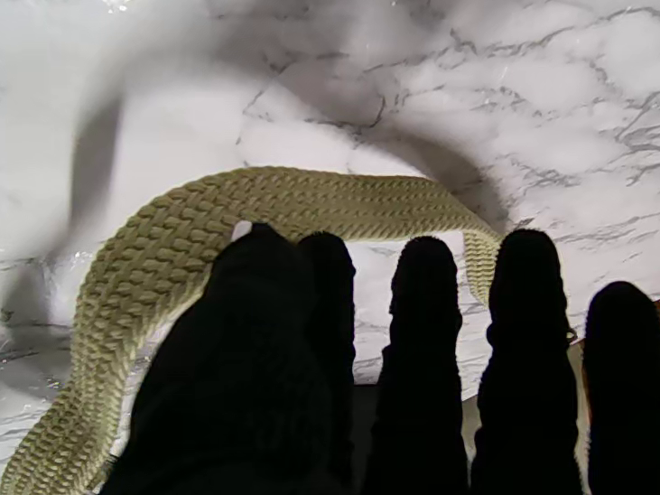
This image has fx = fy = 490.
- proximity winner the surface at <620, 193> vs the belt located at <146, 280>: The belt located at <146, 280>
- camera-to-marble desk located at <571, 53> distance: 0.164m
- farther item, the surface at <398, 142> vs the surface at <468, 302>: The surface at <468, 302>
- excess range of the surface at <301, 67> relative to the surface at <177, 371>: 0.088m
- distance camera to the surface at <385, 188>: 0.178m
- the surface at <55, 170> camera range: 0.179m
